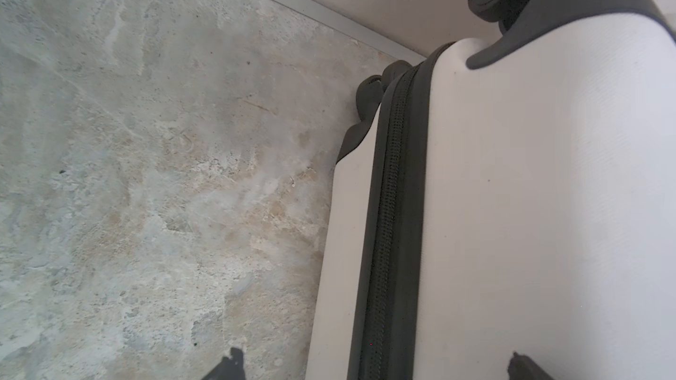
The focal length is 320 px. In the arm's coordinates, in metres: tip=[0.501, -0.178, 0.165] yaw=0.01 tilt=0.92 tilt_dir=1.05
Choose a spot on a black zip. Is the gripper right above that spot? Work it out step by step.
Black zip: at (383, 260)
Going straight down, the gripper lands at: (246, 330)
Offset right in the picture: about 0.031 m
Offset up in the picture: about 0.036 m
Picture right, in the arm's axes = (cos(yaw), sin(yaw)) = (cos(0.01), sin(0.01)) = (1.000, 0.010)
Picture up, in the arm's axes = (-sin(yaw), cos(yaw)) = (-0.010, 1.000)
Move = offset right * picture right + offset up * picture up = 0.031 * (1.000, 0.010) + 0.036 * (-0.010, 1.000) = (0.031, 0.036) m
Goal = tip + move = (0.501, -0.178) + (0.031, 0.036) = (0.532, -0.142) m
Distance to move = sqrt(0.031^2 + 0.036^2) = 0.048 m
Lined up (within 0.02 m)? 0.048 >= 0.02, so no
